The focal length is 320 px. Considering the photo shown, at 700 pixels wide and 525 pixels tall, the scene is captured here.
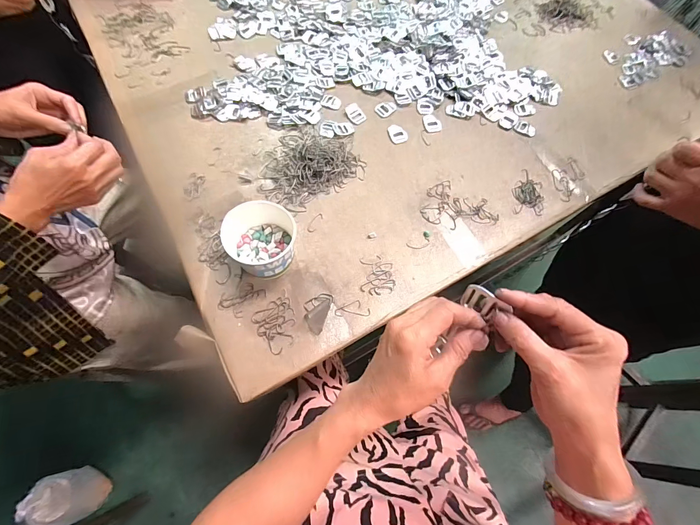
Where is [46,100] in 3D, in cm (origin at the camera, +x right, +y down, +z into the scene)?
(-42.5, -22.8, 45.6)

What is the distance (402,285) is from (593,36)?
76.9 centimetres

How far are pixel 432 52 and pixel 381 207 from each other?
0.37 meters

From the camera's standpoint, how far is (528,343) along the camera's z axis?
24.3cm

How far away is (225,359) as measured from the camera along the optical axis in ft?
1.40

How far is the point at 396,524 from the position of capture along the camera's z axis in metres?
0.34

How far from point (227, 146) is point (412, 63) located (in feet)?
1.31

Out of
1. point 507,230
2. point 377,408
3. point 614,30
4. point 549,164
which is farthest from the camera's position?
point 614,30

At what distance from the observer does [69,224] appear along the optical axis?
58.4 centimetres

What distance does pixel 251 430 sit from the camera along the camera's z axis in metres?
1.08

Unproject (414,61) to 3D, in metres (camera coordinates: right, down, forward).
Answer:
(0.128, -0.400, 0.647)

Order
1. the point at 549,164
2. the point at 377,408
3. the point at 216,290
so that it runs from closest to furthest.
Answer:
the point at 377,408 → the point at 216,290 → the point at 549,164

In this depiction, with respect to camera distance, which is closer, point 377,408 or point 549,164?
point 377,408

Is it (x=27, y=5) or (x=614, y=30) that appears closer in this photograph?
(x=27, y=5)

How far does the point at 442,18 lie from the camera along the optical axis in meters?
0.68

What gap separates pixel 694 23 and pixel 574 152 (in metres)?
0.65

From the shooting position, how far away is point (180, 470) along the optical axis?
1.03 meters

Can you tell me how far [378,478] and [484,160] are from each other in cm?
52.9

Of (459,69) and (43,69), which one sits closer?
(459,69)

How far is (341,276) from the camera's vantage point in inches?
19.09

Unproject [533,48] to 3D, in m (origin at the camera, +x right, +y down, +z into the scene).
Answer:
(0.405, -0.471, 0.716)

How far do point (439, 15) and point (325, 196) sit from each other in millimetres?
511

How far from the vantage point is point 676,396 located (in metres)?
1.00
